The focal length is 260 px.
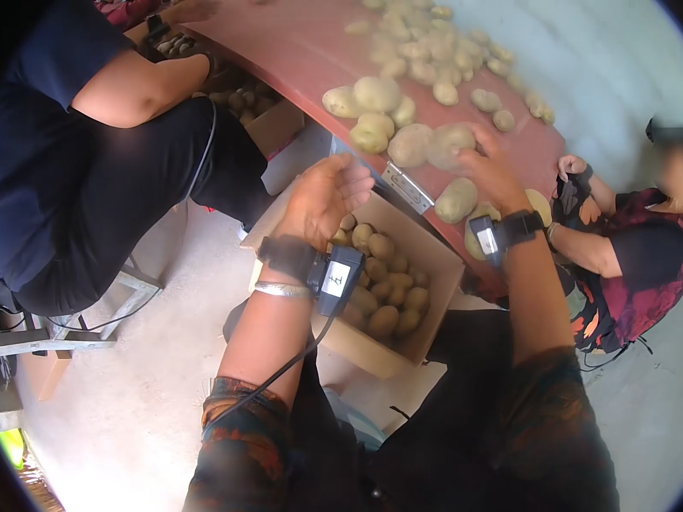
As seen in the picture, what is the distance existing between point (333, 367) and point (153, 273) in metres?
0.634

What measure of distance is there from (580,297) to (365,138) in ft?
1.868

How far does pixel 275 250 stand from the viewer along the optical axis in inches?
9.54

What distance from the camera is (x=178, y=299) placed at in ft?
2.215

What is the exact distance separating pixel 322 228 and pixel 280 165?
0.695 meters

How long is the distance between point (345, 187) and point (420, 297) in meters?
0.413

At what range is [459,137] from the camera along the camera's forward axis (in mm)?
272

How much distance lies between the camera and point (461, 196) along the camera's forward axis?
1.208 feet

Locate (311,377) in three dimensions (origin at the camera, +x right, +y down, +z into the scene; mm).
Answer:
(-43, 166, 331)

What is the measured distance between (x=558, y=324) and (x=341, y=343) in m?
0.409

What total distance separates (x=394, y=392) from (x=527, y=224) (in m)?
0.653

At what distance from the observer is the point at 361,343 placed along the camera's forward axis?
50.5 centimetres

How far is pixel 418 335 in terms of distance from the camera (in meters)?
0.542

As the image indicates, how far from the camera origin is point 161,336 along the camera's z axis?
2.047 feet

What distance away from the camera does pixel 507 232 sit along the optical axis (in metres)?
0.275

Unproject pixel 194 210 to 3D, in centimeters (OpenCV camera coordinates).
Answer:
(-48.4, -15.3, 75.5)

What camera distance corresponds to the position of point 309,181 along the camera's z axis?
25.8 centimetres

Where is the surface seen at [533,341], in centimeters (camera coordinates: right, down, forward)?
(21.8, 9.6, 22.8)
